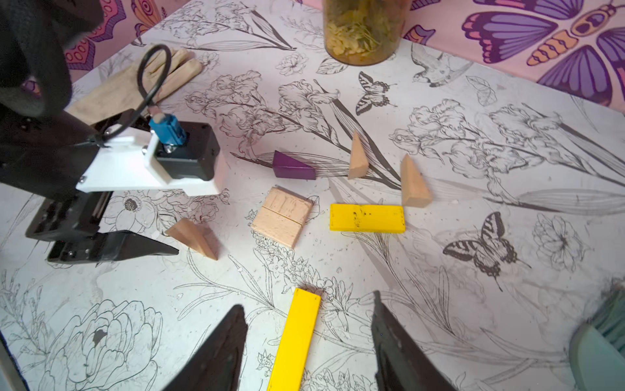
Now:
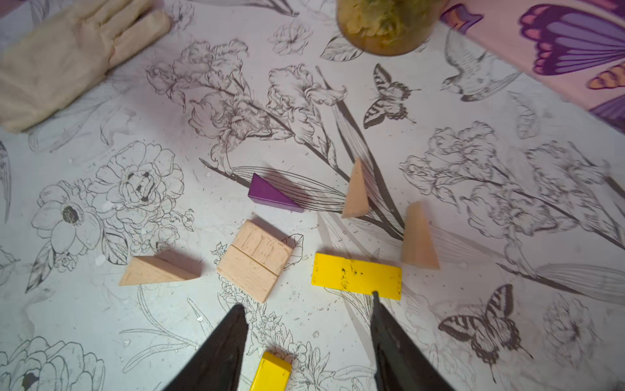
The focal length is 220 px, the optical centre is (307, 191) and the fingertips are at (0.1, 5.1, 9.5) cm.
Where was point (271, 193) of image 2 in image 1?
[291, 162]
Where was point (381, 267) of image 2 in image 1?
[385, 207]
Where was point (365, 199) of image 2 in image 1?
[365, 163]
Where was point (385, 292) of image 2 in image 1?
[392, 227]
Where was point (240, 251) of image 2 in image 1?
[269, 209]
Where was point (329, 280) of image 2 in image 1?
[344, 222]
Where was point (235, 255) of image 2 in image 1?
[265, 213]
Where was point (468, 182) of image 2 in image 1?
[447, 141]
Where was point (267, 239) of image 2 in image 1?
[290, 198]
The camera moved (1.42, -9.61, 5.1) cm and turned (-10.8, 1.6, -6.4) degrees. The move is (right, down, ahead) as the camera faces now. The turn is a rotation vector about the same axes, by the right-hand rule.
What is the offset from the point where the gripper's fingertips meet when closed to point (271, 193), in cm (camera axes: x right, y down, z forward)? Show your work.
Match in image 1: (291, 162)
Lens distortion: small
Corrected for the turn = (291, 162) rotated by (10.8, -1.6, 6.4) degrees = (290, 116)
Shift in y = 116 - 193 = -77 px
Pixels from centre = 116 - 191 = -75 px
Depth = (focal length * move down - pixels from centre * move ahead) / shift = (220 * (-9.61) - (-75) * 5.1) / (-77) = (-2114.2 - (-382.5)) / (-77) = -1731.7 / (-77) = 22.5 cm
Right of the camera = (x - centre x) * depth / focal length = (271 - 307) * 22.5 / 220 = -3.7 cm
Down from the camera = (y - centre y) * depth / focal length = (193 - 191) * 22.5 / 220 = 0.2 cm
Offset = (right, down, depth) - fingertips = (-3.7, 0.2, 22.5) - (0.1, 5.1, 9.5) = (-3.8, -4.9, 13.0) cm
Between the fingers? no
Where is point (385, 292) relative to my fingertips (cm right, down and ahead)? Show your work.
Match in image 1: (392, 227)
Lens distortion: small
Corrected for the turn = (392, 227) rotated by (10.8, -1.6, 6.4) degrees = (382, 194)
Shift in y = 194 - 292 = -98 px
Pixels from centre = 194 - 191 = 3 px
Depth = (focal length * move down - pixels from centre * move ahead) / shift = (220 * (-9.61) - 3 * 5.1) / (-98) = (-2114.2 - 15.3) / (-98) = -2129.5 / (-98) = 21.7 cm
Right of the camera ≈ 7.7 cm
Down from the camera ≈ 9.3 cm
Offset = (right, down, depth) - fingertips = (7.7, 9.3, 21.7) - (0.1, 5.1, 9.5) = (7.6, 4.2, 12.2) cm
Between the fingers? no
